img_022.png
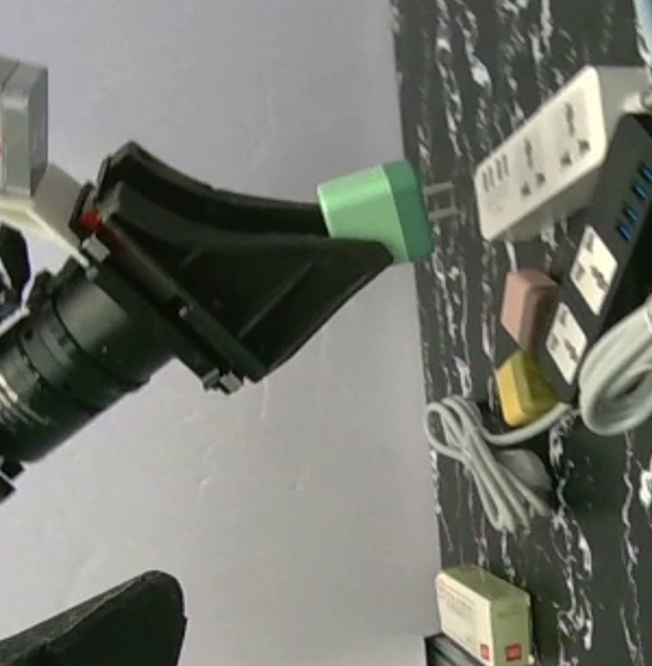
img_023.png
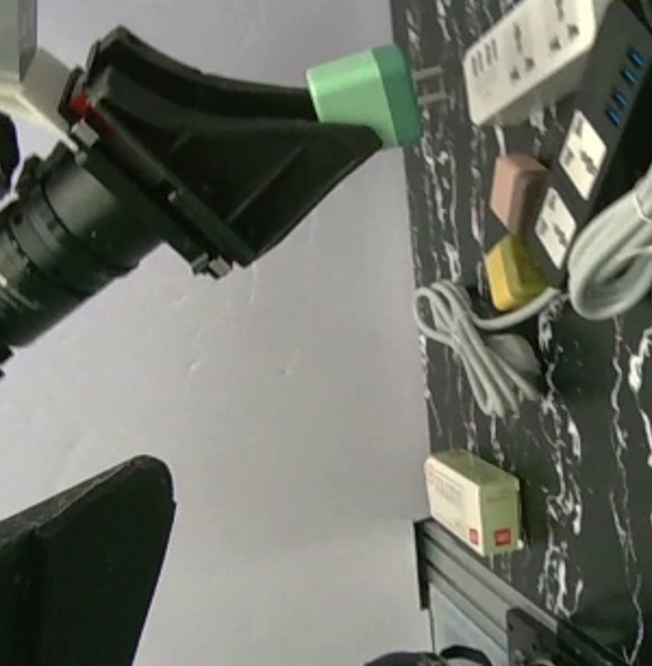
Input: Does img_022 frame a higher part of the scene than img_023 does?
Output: yes
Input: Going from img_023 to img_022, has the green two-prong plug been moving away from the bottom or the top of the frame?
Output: the top
